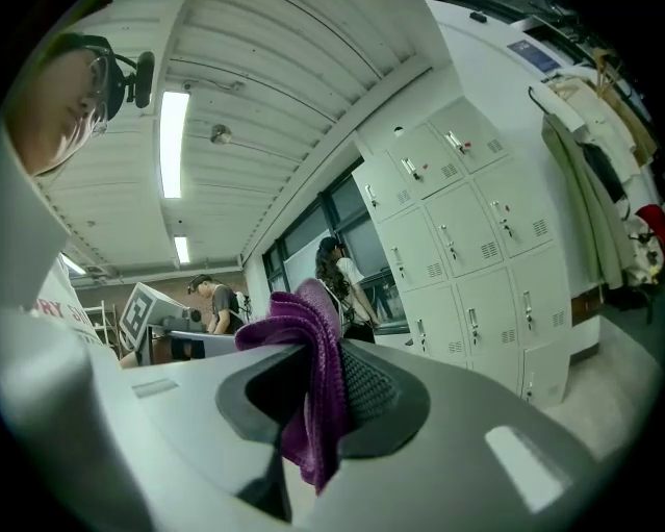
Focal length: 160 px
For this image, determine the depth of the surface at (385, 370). 6.5 cm
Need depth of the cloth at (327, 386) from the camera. 9.1 cm
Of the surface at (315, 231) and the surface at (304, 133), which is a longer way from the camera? the surface at (315, 231)
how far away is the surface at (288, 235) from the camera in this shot 321.0 cm
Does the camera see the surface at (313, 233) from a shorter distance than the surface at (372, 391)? no
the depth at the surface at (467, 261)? 65.3 cm
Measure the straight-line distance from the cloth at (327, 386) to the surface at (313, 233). 266.0 cm
